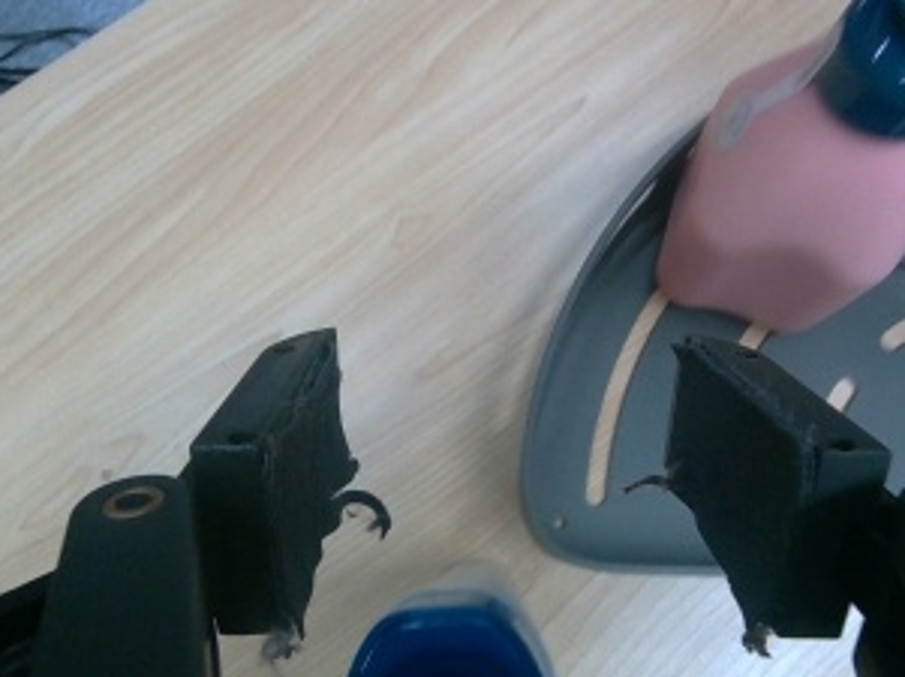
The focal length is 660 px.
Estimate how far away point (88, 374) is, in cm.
28.6
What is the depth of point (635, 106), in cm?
30.2
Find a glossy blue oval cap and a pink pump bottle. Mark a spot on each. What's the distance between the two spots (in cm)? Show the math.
Glossy blue oval cap: at (446, 666), depth ~ 9.2 cm
Pink pump bottle: at (822, 145), depth ~ 17.4 cm
Offset across the image ~ 14.3 cm
Depth offset = 17.4 - 9.2 = 8.2 cm
Total distance = sqrt(offset across the image**2 + depth offset**2) = sqrt(14.3**2 + 8.2**2) = 16.5 cm
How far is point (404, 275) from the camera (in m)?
0.29
